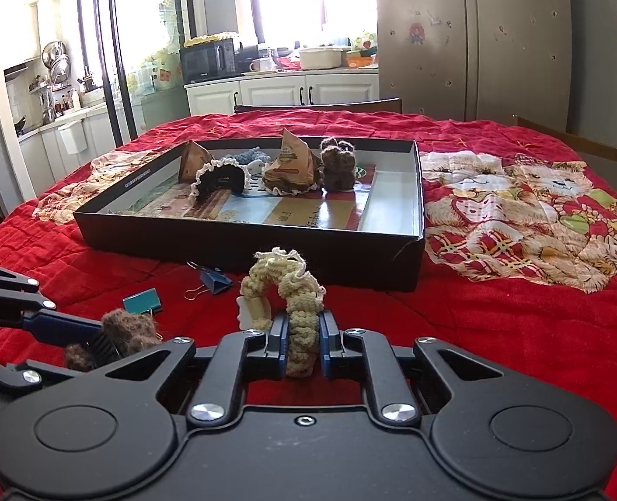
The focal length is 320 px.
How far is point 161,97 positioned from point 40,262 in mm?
2096

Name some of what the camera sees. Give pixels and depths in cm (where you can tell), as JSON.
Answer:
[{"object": "black shallow box", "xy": [416, 191]}, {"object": "cream crocheted scrunchie", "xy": [283, 300]}, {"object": "red quilted cloth", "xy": [503, 335], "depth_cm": 16.4}]

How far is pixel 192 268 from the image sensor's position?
246mm

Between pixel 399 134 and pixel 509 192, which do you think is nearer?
pixel 509 192

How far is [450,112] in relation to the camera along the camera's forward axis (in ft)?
4.091

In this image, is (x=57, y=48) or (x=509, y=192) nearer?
(x=509, y=192)

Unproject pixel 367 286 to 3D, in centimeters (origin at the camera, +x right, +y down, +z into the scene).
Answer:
(3.9, 2.4, 21.1)

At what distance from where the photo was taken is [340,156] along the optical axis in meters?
0.300

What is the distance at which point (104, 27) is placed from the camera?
4.268ft

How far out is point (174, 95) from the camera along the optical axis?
2.004 meters

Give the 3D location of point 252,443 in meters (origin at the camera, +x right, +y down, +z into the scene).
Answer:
(-0.010, 0.034, 0.049)

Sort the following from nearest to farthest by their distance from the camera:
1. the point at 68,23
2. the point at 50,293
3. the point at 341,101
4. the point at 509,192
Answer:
the point at 50,293
the point at 509,192
the point at 341,101
the point at 68,23

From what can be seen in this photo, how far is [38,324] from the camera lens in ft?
0.398

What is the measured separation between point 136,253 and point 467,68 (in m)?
1.419

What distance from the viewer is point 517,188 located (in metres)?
0.317

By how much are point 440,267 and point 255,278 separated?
139 mm

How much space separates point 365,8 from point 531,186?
2.098 m

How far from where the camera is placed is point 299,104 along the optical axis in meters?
1.816
